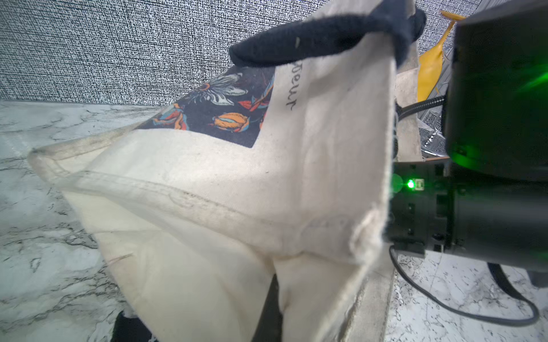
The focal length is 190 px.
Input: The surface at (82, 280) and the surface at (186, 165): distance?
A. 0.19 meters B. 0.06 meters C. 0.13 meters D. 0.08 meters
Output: A
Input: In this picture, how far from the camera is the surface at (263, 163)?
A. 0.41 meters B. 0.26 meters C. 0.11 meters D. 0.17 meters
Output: C
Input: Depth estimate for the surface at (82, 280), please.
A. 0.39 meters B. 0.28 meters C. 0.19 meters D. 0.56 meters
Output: C
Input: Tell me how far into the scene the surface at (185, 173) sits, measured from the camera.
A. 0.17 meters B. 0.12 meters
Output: B
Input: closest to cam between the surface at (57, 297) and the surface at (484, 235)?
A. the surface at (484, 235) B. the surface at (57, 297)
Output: A
